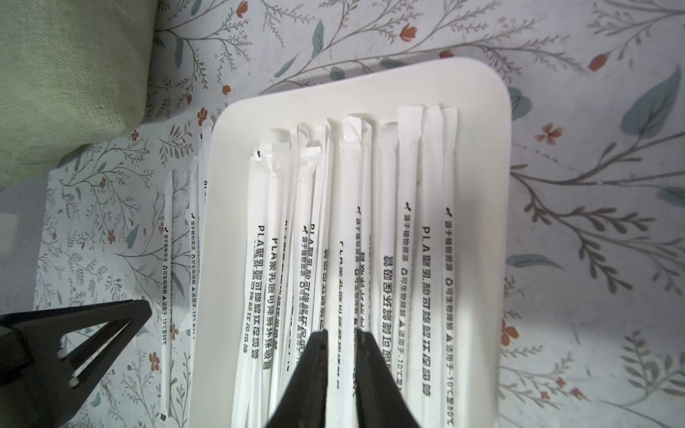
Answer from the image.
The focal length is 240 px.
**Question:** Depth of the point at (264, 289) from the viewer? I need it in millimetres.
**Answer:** It's 182 mm away.

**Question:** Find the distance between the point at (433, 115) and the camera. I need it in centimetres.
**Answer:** Approximately 14.7 cm.

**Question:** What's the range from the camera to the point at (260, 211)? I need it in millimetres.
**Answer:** It's roughly 196 mm from the lens.

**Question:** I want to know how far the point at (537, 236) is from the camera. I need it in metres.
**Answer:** About 0.130 m.

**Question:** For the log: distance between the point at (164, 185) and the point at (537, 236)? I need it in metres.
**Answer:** Around 0.340 m, point to point.

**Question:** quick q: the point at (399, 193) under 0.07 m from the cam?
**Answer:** no

